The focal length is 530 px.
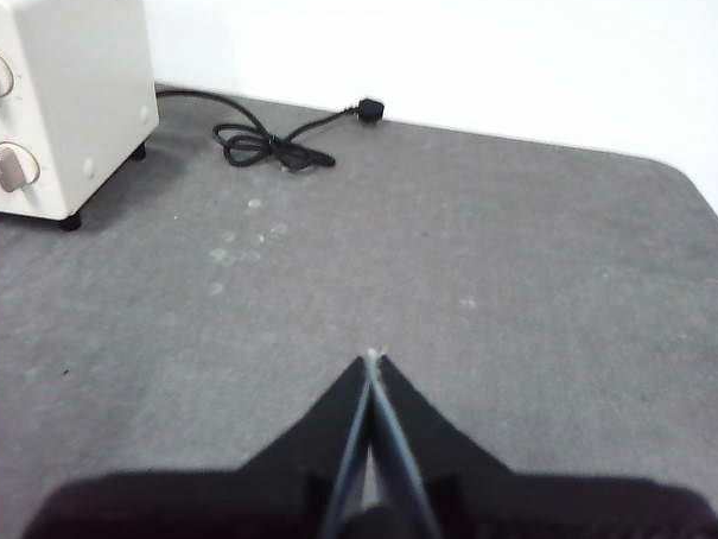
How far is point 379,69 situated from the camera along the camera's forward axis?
743mm

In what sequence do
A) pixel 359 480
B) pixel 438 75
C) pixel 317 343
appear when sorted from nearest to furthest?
pixel 359 480, pixel 317 343, pixel 438 75

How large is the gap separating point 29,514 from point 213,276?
22.5cm

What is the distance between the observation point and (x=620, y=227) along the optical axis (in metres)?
0.62

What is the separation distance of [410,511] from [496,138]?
0.76m

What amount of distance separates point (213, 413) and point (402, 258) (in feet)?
0.80

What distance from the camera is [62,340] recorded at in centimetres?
40.3

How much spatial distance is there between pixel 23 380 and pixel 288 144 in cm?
37.7

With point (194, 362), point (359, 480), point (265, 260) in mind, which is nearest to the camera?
point (359, 480)

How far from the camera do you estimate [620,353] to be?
455mm

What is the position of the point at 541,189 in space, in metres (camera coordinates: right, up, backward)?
(0.232, 0.102, -0.672)

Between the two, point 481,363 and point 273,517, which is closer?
point 273,517

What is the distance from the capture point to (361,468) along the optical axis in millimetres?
109

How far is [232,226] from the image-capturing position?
54.0 cm

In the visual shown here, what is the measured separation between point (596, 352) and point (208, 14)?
0.64 metres

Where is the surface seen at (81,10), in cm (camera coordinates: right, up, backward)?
(-22.5, 21.0, -43.9)

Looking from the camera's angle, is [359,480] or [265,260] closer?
[359,480]

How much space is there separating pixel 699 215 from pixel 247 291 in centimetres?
56.8

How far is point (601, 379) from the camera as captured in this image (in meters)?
0.43

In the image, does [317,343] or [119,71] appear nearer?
[317,343]

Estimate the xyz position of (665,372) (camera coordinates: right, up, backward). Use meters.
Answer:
(0.256, -0.086, -0.444)

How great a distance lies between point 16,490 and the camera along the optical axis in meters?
0.31

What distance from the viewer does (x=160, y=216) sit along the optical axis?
538 mm
